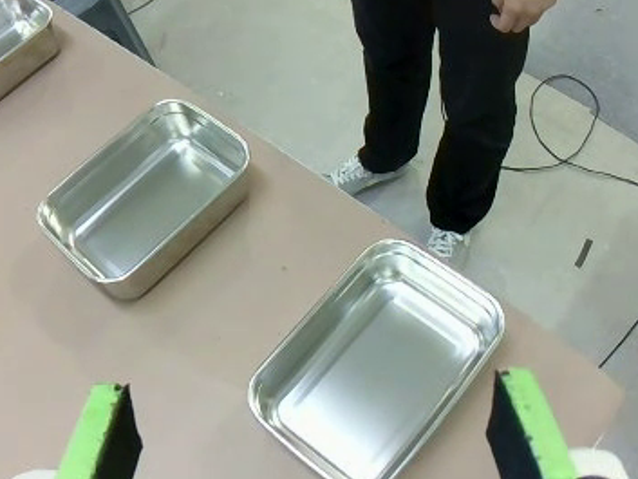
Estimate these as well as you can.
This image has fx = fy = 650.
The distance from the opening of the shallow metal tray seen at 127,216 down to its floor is 5.0 centimeters.
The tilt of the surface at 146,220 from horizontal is 1 degree.
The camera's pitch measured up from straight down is 30 degrees.
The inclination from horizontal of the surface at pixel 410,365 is 0 degrees.
